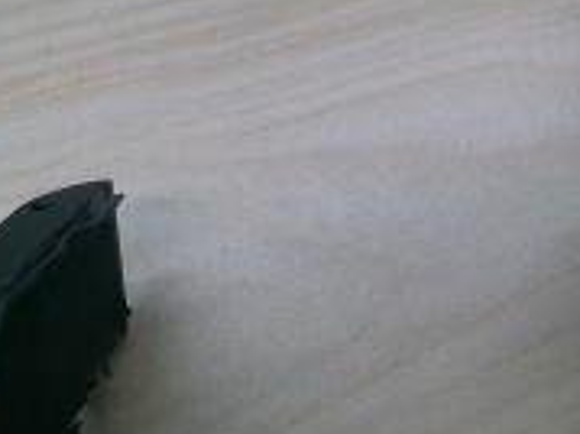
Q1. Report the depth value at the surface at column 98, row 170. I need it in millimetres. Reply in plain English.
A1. Roughly 118 mm.

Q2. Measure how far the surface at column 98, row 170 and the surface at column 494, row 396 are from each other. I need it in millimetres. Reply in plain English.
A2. roughly 71 mm

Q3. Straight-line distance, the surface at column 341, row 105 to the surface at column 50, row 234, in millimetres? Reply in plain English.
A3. Somewhere around 60 mm.

